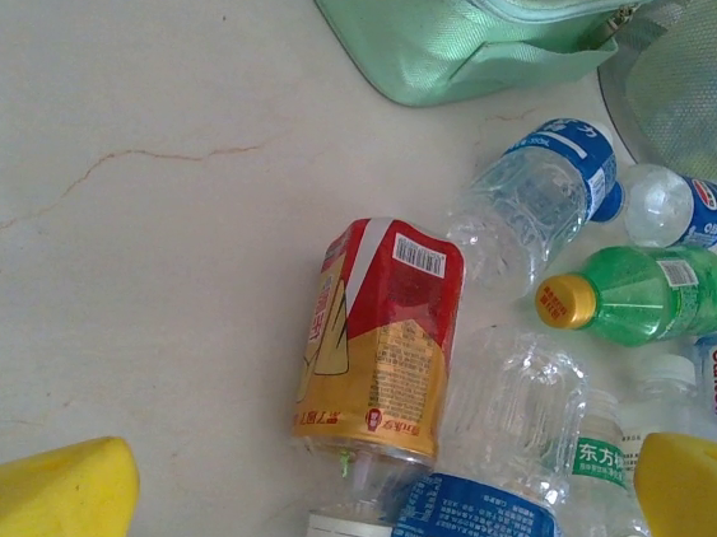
Now determine: the point at (688,535) or the red-labelled bottle located at (376,339), which is farther from the camera? The red-labelled bottle located at (376,339)
Give the depth of the blue-labelled bottle located at (478,531) relative to the camera. (in centimeters) Roughly is fine. ~18 centimeters
Please tell me the depth of the point at (261,382) as seen from the camera. (in centimeters) Roughly is fine. ~21 centimeters
Need depth of the point at (119,401) from the camera. (in centimeters) Roughly is fine. ~19 centimeters
